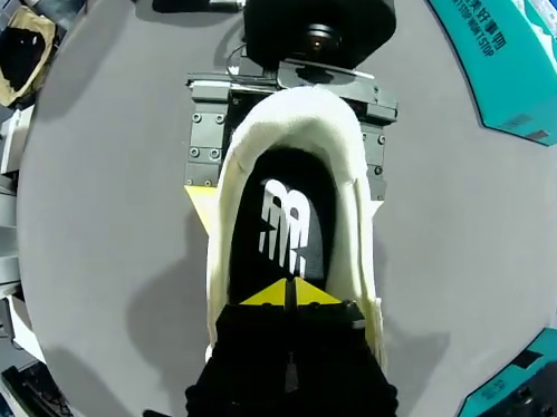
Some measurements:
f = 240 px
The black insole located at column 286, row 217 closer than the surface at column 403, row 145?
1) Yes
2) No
1)
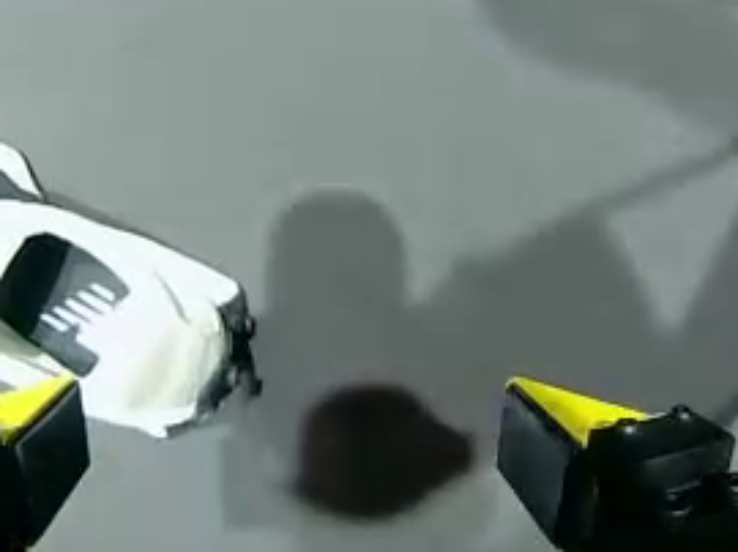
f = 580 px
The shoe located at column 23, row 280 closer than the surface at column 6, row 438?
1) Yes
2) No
2)
